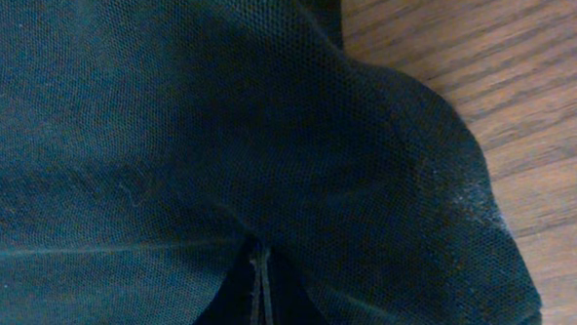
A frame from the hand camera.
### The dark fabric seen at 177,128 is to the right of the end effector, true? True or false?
False.

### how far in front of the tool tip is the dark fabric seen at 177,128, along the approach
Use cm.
Close to 1.2 centimeters.

